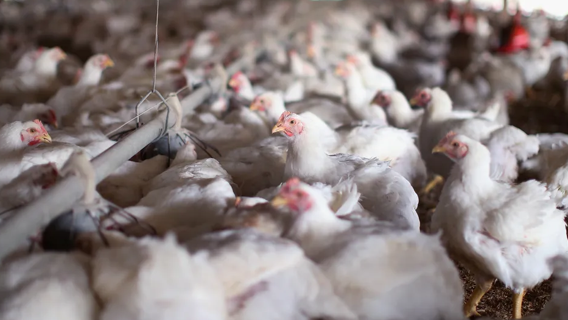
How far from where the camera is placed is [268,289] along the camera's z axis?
6.90 feet

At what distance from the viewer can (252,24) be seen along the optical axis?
1191 cm

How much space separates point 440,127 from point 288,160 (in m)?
1.73

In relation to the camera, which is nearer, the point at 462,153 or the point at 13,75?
the point at 462,153

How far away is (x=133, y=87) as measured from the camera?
5511 mm

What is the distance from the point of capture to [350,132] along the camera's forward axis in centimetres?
406

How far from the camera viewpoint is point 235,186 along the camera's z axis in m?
3.28

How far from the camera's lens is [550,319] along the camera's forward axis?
7.29ft

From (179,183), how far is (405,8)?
14894mm

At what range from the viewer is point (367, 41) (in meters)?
10.6

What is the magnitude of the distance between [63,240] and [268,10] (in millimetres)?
12938

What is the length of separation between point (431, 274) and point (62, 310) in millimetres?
1233

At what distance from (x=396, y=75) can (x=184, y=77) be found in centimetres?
391

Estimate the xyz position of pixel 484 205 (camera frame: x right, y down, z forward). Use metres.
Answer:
(0.93, 0.21, 2.88)

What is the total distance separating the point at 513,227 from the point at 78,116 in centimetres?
344

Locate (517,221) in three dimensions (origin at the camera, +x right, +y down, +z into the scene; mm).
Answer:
(1030, 271, 2743)

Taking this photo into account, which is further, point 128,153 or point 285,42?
point 285,42

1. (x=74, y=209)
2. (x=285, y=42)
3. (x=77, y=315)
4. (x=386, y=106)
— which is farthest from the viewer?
(x=285, y=42)

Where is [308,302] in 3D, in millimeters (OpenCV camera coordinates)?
(82, 477, 2107)

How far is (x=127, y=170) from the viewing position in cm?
334

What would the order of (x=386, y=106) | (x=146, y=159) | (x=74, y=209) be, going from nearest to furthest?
(x=74, y=209)
(x=146, y=159)
(x=386, y=106)

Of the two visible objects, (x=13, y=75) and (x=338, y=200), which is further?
(x=13, y=75)

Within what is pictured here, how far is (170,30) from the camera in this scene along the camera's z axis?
1206 centimetres
